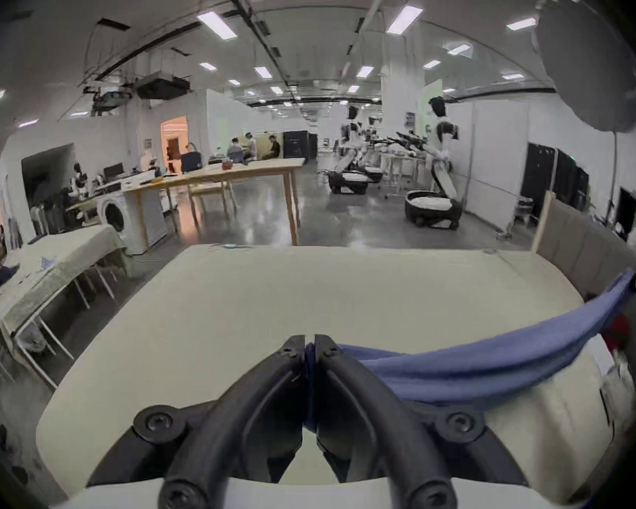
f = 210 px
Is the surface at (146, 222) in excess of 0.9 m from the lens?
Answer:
Yes.
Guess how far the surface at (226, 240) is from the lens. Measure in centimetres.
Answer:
It's about 206.1 cm away.
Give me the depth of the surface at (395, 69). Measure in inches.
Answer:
147.2 in, roughly.
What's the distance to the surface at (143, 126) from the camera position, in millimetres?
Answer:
It's about 4288 mm away.
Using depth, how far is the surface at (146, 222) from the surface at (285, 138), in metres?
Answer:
Around 6.508 m, point to point.
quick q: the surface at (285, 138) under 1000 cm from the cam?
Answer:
Yes.
